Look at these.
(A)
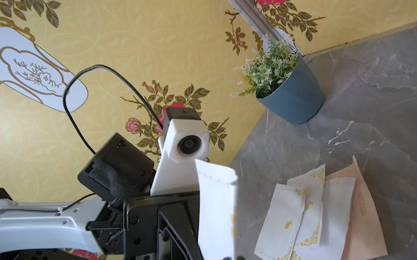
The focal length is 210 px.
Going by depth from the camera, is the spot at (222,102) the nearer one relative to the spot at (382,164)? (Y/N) N
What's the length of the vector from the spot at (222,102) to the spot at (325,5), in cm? 39.3
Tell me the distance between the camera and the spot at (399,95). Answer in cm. 33.9
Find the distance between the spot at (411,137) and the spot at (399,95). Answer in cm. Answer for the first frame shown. 9.4
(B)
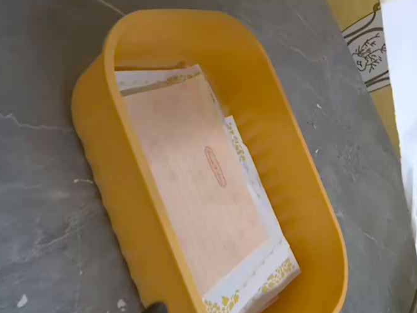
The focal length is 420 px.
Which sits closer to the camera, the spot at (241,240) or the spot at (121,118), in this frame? spot at (121,118)
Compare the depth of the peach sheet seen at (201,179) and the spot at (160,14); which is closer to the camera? spot at (160,14)
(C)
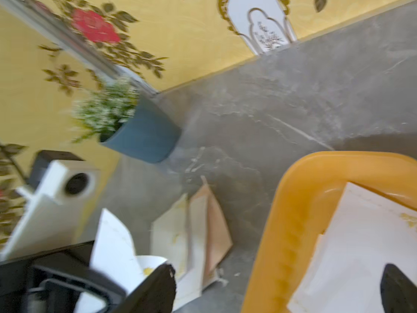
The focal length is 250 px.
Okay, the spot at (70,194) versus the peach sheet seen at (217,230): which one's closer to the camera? spot at (70,194)
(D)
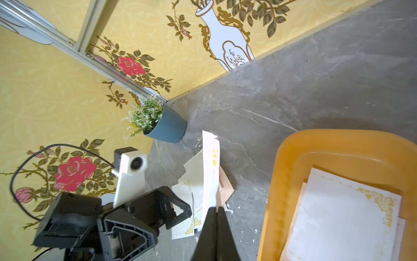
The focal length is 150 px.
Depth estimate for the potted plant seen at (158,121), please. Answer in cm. 50.9
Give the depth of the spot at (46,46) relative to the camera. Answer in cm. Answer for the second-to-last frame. 78.7
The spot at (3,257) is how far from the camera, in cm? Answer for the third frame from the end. 26.4
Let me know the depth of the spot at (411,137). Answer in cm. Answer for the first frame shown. 28.2
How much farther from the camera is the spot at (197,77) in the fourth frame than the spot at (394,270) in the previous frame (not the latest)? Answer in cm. 57.0
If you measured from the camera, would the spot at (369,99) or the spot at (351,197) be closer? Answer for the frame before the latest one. spot at (351,197)
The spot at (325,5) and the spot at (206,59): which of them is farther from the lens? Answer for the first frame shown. spot at (206,59)
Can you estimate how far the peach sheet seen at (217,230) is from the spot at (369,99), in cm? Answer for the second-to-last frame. 29.3
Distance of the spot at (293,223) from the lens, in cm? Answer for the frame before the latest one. 28.7
